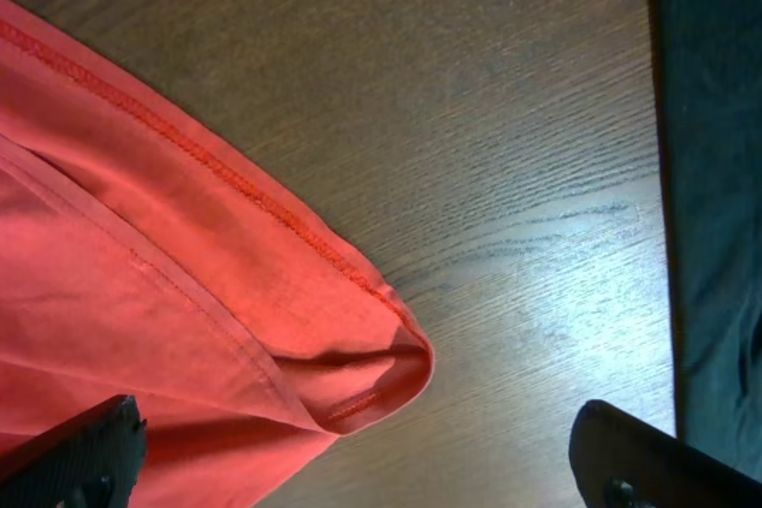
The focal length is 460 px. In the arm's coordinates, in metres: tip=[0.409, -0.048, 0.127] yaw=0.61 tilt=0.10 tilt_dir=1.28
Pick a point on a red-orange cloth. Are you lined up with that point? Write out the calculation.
Red-orange cloth: at (126, 269)
Going straight down, the gripper lands at: (336, 226)
Offset right in the image ≈ -0.101 m
Offset up in the image ≈ -0.021 m
Image right, in the arm's axes = (cos(yaw), sin(yaw)) = (cos(0.61), sin(0.61)) = (0.820, 0.573)
Image up, in the arm's axes = (-sin(yaw), cos(yaw)) = (-0.573, 0.820)
Move = offset right × image right + offset up × image up = -0.101 × (0.820, 0.573) + (-0.021) × (-0.573, 0.820) = (-0.071, -0.075) m
New position = tip + move = (0.409, -0.048) + (-0.071, -0.075) = (0.338, -0.123) m
Length of the move = √((-0.071)² + (-0.075)²) = 0.103 m
Lined up (within 0.02 m)? 0.103 ≥ 0.02, so no
